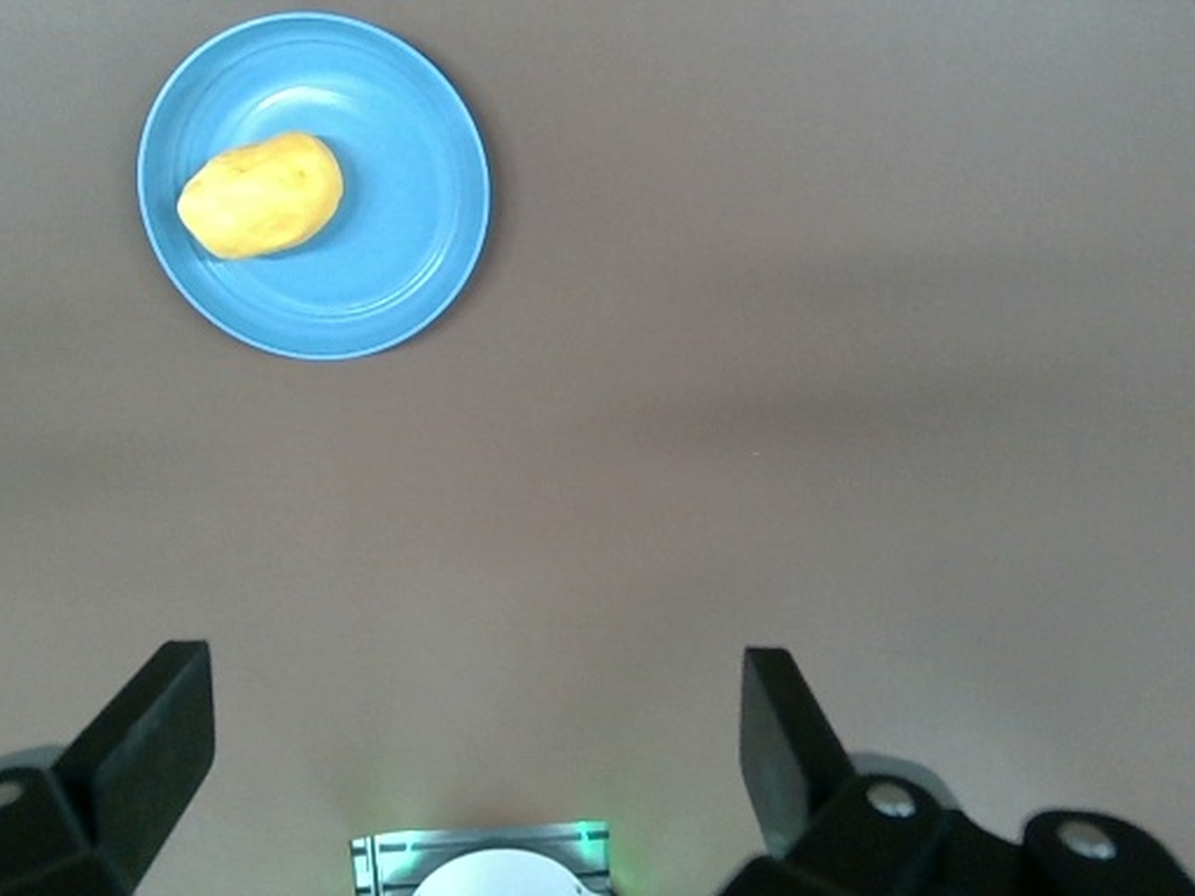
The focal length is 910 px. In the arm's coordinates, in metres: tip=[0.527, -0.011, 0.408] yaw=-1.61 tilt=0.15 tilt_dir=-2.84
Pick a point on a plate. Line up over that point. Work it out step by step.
Plate: pixel (407, 243)
Where the gripper would land: (486, 270)
Offset right in the image ≈ -0.048 m
Offset up in the image ≈ 0.018 m
Image right, in the arm's axes = (cos(yaw), sin(yaw)) = (cos(-1.61), sin(-1.61)) = (-0.039, -0.999)
Image up, in the arm's axes = (-sin(yaw), cos(yaw)) = (0.999, -0.039)
Move = offset right × image right + offset up × image up = -0.048 × (-0.039, -0.999) + 0.018 × (0.999, -0.039) = (0.020, 0.047) m
New position = tip + move = (0.527, -0.011) + (0.020, 0.047) = (0.547, 0.036) m
Length of the move = √(0.020² + 0.047²) = 0.051 m
Lined up to begin with (within 0.02 m)? 0.051 ≥ 0.02, so no
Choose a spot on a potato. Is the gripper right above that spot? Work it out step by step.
Potato: pixel (260, 197)
Where the gripper would land: (486, 270)
Offset right in the image ≈ -0.121 m
Offset up in the image ≈ 0.052 m
Image right, in the arm's axes = (cos(yaw), sin(yaw)) = (cos(-1.61), sin(-1.61)) = (-0.039, -0.999)
Image up, in the arm's axes = (-sin(yaw), cos(yaw)) = (0.999, -0.039)
Move = offset right × image right + offset up × image up = -0.121 × (-0.039, -0.999) + 0.052 × (0.999, -0.039) = (0.057, 0.119) m
New position = tip + move = (0.527, -0.011) + (0.057, 0.119) = (0.584, 0.108) m
Length of the move = √(0.057² + 0.119²) = 0.132 m
Lined up (within 0.02 m)? 0.132 ≥ 0.02, so no
